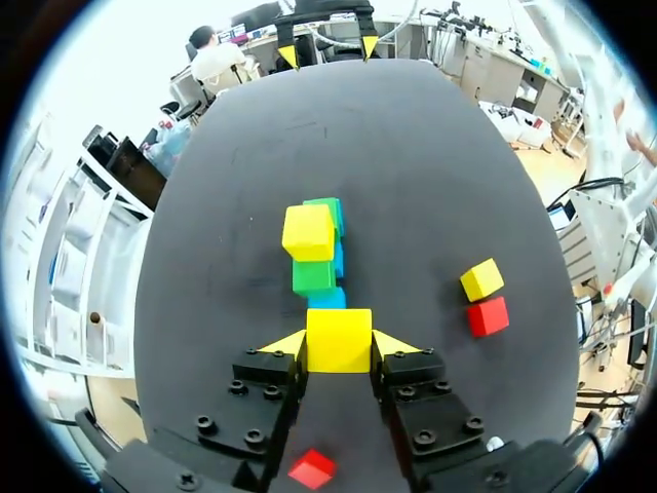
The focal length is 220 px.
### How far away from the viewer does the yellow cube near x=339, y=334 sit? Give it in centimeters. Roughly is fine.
10

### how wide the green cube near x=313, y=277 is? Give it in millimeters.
32

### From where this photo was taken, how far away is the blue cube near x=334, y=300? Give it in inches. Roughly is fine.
7

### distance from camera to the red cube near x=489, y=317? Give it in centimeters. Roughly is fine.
16

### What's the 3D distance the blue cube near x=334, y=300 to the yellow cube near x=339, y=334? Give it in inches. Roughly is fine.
3

